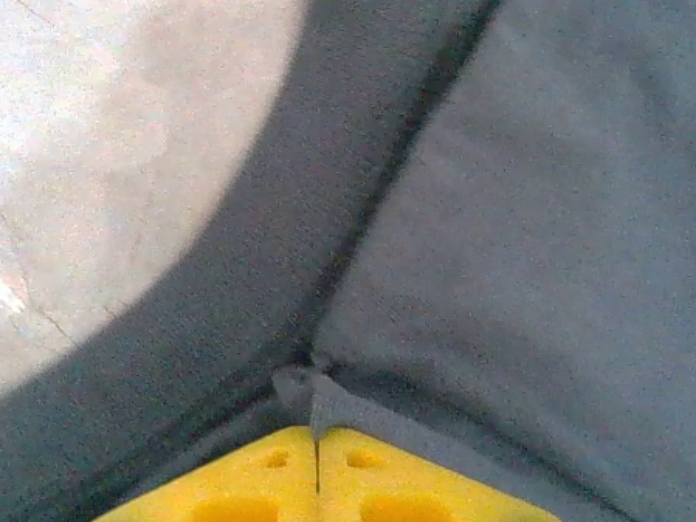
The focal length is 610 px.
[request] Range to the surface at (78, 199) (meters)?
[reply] About 0.122 m from the camera.
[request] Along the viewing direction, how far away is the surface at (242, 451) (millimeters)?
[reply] Approximately 82 mm.
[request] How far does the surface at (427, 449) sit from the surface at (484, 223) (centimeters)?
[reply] They're about 5.1 cm apart.
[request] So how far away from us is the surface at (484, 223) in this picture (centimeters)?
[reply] It's roughly 13.5 cm from the lens.
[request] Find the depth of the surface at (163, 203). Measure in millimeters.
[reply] It's about 126 mm away.
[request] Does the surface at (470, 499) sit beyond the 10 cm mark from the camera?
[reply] nope
